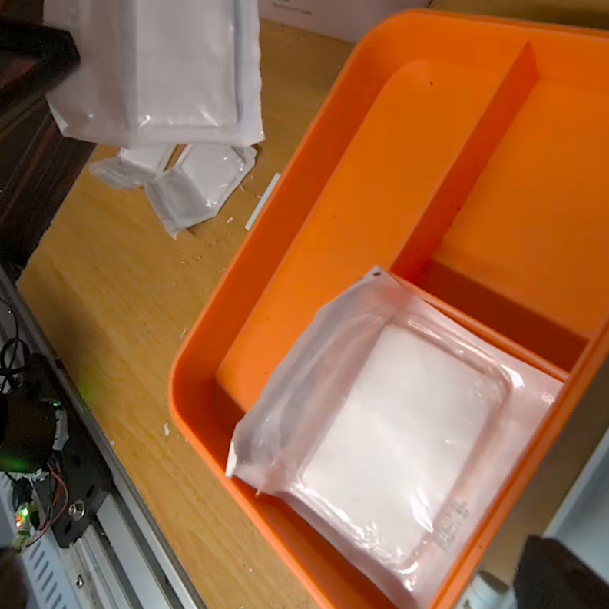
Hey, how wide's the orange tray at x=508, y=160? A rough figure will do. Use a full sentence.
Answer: The physical width of the orange tray at x=508, y=160 comes out to 16 centimeters.
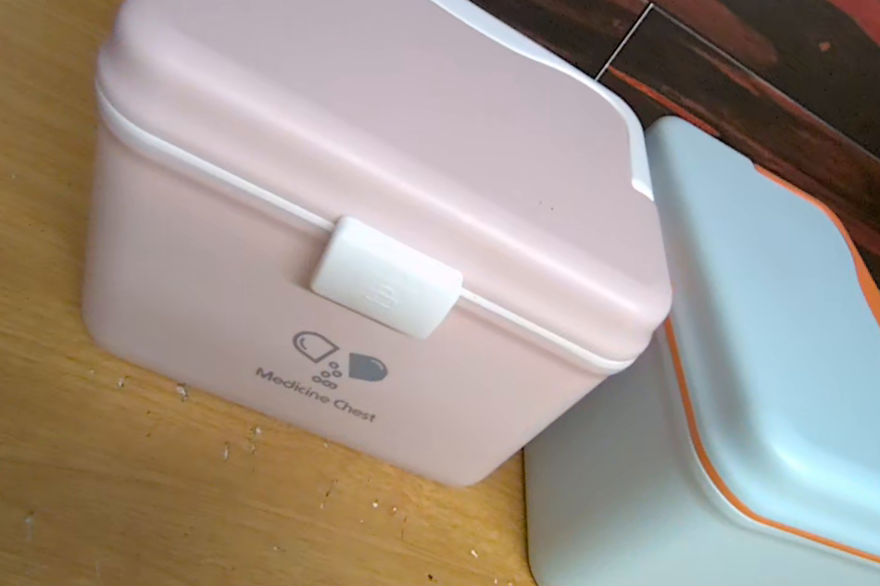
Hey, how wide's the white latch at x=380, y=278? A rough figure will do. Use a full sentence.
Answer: The physical width of the white latch at x=380, y=278 comes out to 3 centimeters.
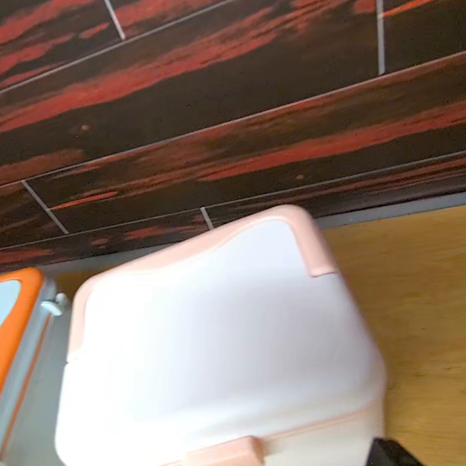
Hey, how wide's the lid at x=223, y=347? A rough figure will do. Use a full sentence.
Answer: The physical width of the lid at x=223, y=347 comes out to 20 centimeters.
